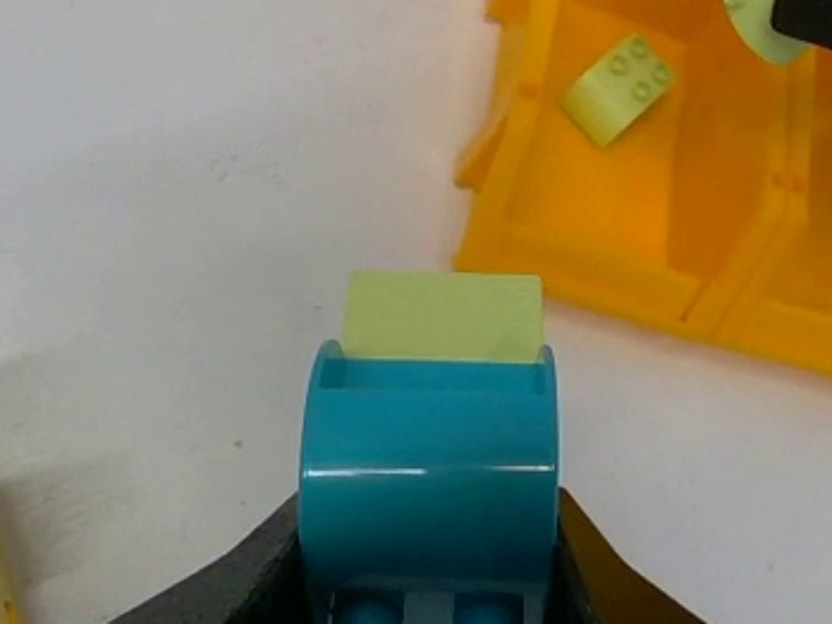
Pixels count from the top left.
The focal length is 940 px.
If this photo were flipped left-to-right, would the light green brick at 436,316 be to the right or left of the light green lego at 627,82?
right

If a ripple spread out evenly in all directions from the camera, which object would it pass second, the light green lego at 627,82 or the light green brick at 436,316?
the light green lego

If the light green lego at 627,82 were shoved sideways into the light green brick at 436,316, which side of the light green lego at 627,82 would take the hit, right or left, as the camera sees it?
left

